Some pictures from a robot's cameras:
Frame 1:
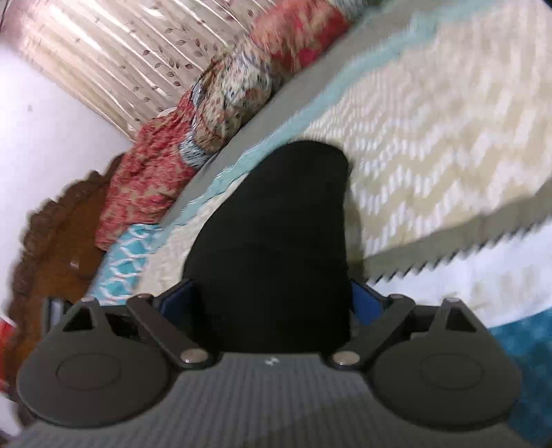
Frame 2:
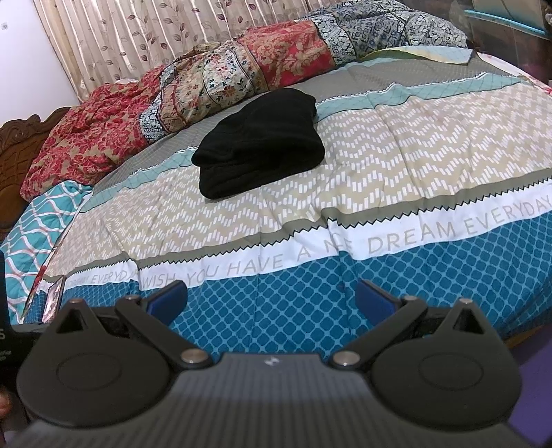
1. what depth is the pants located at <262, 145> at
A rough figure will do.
About 14 inches.
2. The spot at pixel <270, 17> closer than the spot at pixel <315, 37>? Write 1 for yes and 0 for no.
0
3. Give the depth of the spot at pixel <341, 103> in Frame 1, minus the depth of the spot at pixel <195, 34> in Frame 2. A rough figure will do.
-28 inches.
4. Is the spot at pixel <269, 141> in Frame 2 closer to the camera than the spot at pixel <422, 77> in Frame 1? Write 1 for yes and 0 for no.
0
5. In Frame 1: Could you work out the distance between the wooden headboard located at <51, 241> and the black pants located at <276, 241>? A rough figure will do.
About 49 inches.
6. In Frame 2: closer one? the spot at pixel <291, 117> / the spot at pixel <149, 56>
The spot at pixel <291, 117>.
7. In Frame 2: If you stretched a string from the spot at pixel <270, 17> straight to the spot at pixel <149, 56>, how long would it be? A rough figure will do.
About 27 inches.
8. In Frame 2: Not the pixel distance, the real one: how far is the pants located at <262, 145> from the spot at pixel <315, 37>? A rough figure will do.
About 21 inches.
